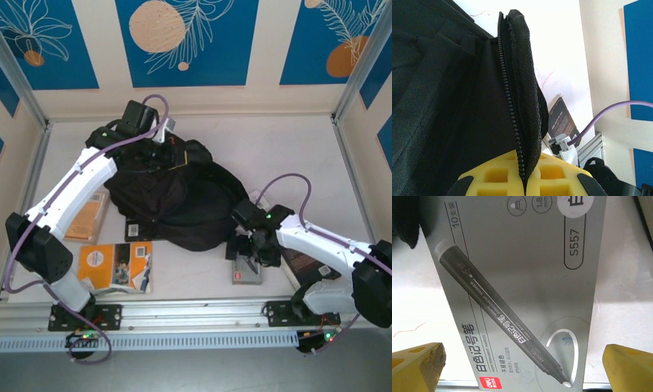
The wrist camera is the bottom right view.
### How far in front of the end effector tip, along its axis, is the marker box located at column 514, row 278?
around 0.007 m

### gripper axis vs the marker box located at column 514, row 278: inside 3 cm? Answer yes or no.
no

